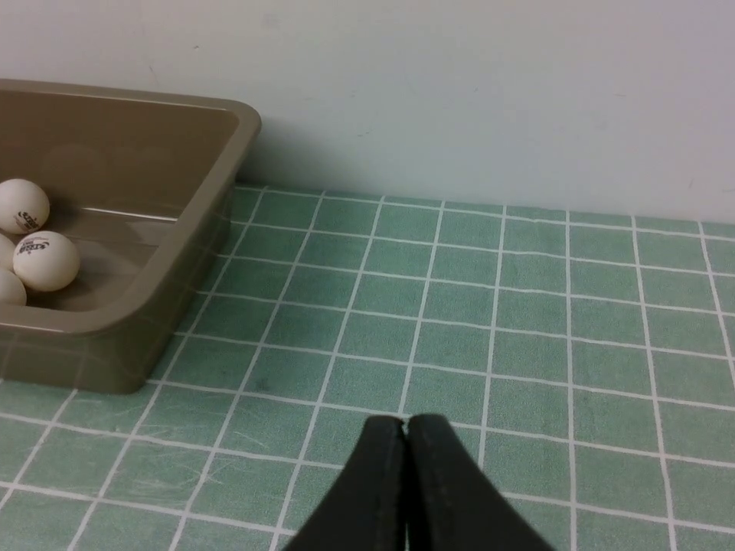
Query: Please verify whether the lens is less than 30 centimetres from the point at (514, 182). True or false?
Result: false
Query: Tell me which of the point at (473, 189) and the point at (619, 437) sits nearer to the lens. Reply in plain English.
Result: The point at (619, 437) is closest.
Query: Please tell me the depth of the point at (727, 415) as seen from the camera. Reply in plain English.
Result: It's about 39.1 centimetres away.
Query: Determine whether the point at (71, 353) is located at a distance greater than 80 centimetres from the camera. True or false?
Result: false
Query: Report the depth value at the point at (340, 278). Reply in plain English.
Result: Close to 48.4 centimetres.
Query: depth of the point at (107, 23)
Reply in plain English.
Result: Depth: 50.4 centimetres.
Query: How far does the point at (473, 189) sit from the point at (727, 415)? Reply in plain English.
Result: About 24.4 centimetres, straight-line.
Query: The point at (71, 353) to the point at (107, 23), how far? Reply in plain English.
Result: Roughly 25.8 centimetres in a straight line.
